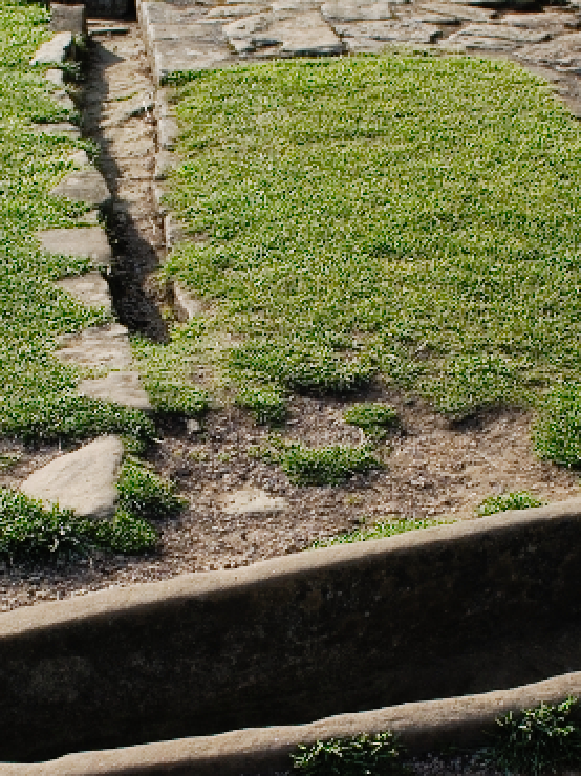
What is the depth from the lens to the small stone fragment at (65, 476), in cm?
407.8
